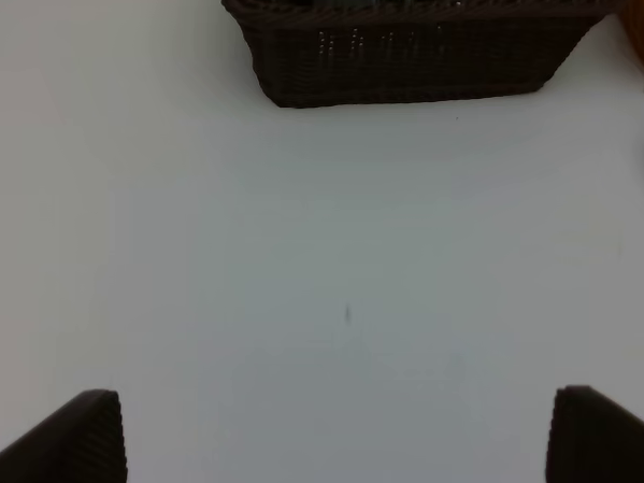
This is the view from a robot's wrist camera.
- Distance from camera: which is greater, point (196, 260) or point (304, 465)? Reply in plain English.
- Point (196, 260), by depth.
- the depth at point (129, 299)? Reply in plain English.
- I'd say 42.3 centimetres.
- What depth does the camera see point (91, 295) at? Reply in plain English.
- 42.3 centimetres from the camera.
